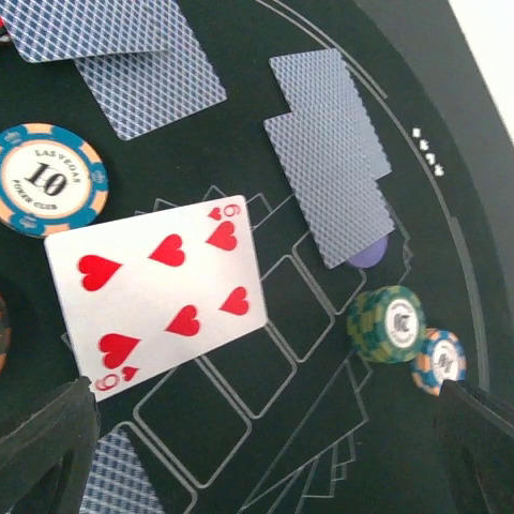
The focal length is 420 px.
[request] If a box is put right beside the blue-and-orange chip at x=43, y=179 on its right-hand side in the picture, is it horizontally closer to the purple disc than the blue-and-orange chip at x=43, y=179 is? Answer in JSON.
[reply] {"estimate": "yes"}
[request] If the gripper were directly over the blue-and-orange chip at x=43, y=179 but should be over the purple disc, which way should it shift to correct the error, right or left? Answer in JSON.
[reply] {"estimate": "right"}
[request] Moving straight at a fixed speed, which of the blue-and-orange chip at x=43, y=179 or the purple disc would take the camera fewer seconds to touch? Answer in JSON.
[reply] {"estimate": "the blue-and-orange chip"}
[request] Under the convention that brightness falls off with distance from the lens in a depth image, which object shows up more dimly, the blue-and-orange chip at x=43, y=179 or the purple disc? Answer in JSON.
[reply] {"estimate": "the purple disc"}
